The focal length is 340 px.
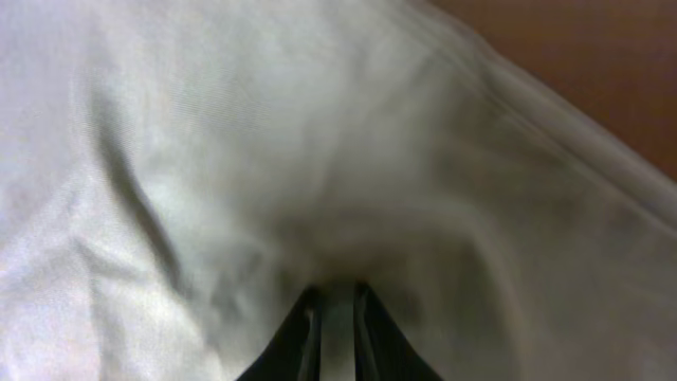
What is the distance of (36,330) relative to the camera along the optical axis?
0.337 ft

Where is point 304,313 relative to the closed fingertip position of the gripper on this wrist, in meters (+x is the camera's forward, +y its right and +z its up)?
(-0.016, -0.007, 0.006)

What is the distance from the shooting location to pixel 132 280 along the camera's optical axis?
102 mm

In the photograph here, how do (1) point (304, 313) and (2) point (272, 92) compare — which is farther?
(2) point (272, 92)

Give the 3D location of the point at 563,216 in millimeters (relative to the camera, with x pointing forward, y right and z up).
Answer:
(94, 63, -8)

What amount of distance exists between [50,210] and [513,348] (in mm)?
142

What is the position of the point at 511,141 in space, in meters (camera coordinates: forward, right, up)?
(0.097, 0.050, 0.014)

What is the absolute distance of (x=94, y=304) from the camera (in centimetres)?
10.2

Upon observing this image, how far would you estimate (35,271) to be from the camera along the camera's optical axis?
0.340 feet

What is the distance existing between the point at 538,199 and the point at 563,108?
0.088 feet

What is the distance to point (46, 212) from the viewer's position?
10.4cm

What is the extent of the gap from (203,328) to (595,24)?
14.2 cm

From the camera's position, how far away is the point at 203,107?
103 mm

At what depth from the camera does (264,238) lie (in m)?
0.099

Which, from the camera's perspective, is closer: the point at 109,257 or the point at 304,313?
the point at 304,313

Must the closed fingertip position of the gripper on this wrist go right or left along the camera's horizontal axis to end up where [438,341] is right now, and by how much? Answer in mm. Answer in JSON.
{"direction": "right", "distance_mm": 29}

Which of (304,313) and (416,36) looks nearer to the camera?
(304,313)

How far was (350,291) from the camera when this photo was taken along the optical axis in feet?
0.318

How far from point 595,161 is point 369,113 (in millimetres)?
64

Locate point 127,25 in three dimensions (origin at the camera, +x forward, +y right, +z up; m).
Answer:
(0.106, -0.065, 0.051)

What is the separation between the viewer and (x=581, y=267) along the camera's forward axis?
0.093 m

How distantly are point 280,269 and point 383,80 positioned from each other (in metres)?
0.062

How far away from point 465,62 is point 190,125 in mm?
83

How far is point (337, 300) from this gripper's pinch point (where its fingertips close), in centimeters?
0.4
